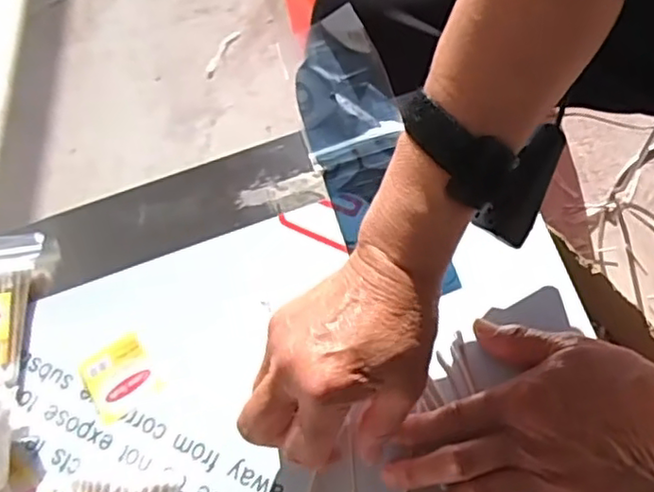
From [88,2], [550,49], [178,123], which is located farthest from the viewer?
[88,2]

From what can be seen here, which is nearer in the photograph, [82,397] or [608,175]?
[82,397]

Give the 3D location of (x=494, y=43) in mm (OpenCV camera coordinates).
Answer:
(77, -92, 280)

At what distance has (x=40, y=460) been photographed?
41.7 centimetres

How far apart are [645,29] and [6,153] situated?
96.2cm

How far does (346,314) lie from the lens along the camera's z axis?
1.070 feet

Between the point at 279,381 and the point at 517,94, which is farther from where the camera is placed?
the point at 279,381

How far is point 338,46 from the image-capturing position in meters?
0.457

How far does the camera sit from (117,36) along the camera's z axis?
1109 millimetres

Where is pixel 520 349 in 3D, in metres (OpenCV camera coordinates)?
(0.112, 0.060, 0.355)

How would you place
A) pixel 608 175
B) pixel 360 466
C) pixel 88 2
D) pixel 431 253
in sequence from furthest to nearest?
pixel 88 2 > pixel 608 175 > pixel 360 466 > pixel 431 253

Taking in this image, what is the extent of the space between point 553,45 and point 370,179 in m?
0.174

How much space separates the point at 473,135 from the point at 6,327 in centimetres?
30.9

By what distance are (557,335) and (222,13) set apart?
2.962ft

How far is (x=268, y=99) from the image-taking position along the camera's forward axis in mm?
1014

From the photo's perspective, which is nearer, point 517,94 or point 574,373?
point 517,94

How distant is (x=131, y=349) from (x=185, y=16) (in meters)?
0.812

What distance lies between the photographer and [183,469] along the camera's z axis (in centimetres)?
39.6

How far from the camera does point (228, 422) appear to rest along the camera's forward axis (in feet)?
1.317

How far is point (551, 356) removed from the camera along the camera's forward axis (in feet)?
1.118

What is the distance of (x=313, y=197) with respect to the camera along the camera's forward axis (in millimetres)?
435

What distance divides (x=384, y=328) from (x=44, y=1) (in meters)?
1.068

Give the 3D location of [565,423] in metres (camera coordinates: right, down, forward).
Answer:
(0.125, 0.093, 0.320)
